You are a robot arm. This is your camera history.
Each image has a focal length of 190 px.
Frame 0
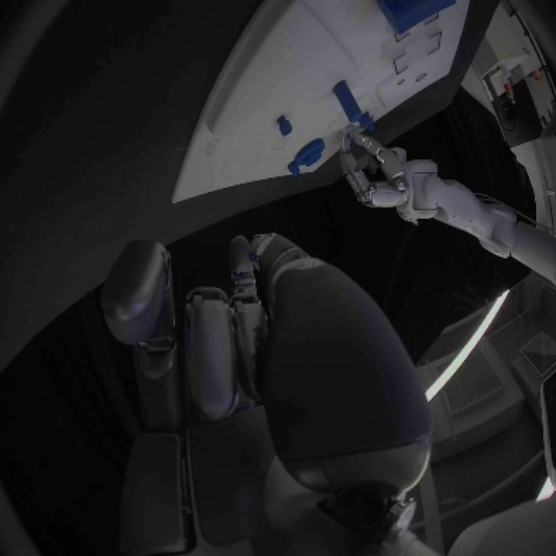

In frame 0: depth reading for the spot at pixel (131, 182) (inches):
6
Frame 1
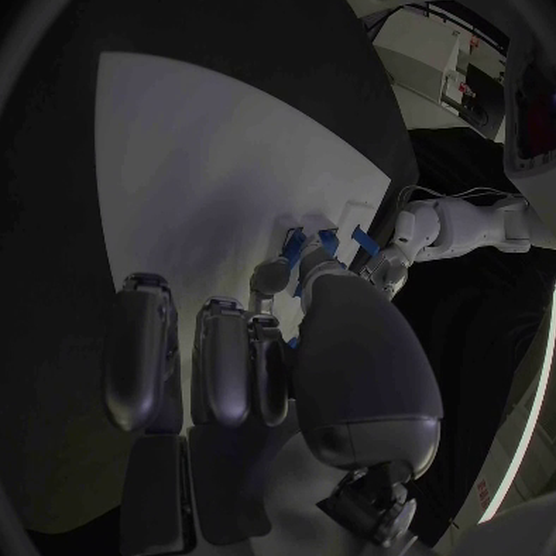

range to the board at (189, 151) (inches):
3
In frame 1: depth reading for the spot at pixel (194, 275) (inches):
5
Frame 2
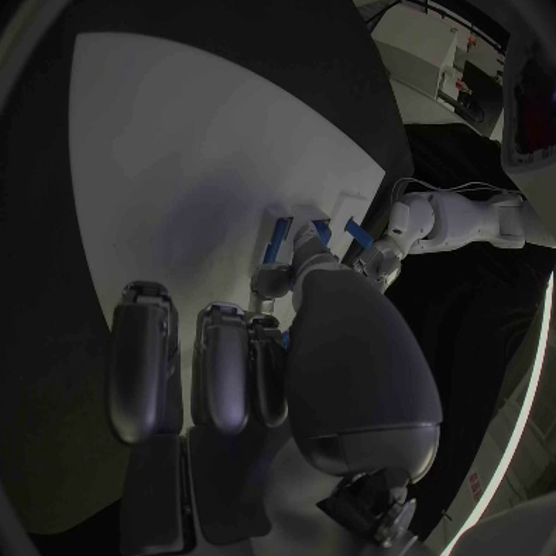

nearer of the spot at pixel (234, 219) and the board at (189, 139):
board at (189, 139)
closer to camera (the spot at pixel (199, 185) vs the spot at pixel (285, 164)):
spot at pixel (199, 185)
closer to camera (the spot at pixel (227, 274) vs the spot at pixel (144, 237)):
spot at pixel (144, 237)
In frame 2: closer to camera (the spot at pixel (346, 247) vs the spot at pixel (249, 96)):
spot at pixel (249, 96)
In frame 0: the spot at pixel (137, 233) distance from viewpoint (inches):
9
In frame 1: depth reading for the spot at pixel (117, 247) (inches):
3
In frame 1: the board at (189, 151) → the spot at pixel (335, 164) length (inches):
5
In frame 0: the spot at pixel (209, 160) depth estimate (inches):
8
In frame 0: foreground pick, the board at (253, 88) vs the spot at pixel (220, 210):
board at (253, 88)
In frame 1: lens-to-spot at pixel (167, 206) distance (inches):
3
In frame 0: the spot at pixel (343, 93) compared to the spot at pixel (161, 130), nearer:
spot at pixel (161, 130)
